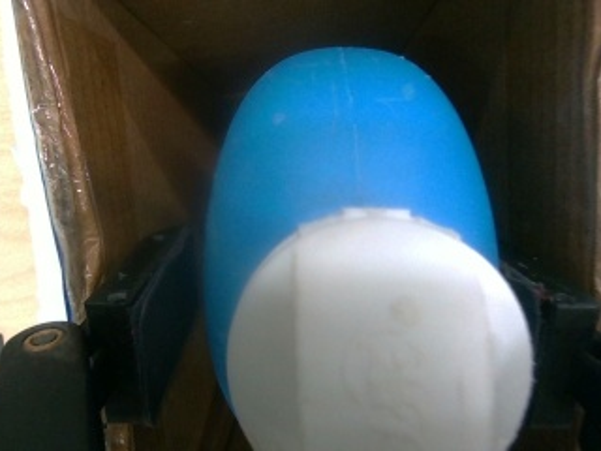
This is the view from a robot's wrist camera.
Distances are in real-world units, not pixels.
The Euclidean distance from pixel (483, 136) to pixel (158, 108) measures 90 millimetres.
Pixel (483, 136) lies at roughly 108 millimetres from the camera.
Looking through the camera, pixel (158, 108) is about 117 millimetres away.
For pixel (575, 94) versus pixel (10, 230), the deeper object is pixel (10, 230).
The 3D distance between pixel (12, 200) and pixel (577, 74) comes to 304 millimetres.
